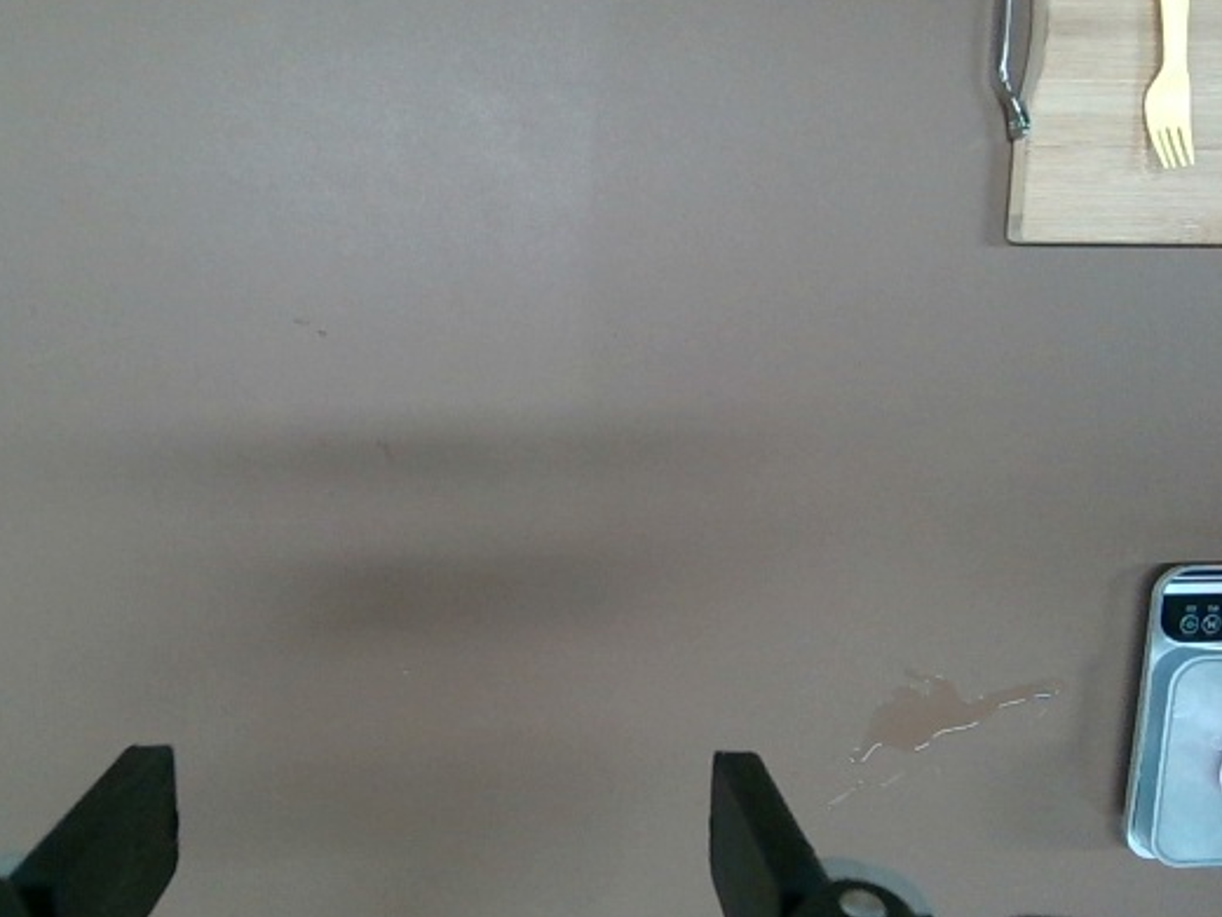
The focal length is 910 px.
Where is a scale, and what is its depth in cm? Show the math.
Position in the image: (1187, 779)
Endpoints: (1186, 566), (1186, 866)
Span in pixels = 866 - 566 = 300 px
True span ≈ 20.0 cm
Distance from the camera = focal length · true span / span in pixels = 910 · 20.0 / 300 = 60.7 cm
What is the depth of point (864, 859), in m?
0.608
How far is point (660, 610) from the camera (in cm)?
56.7
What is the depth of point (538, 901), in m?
0.600
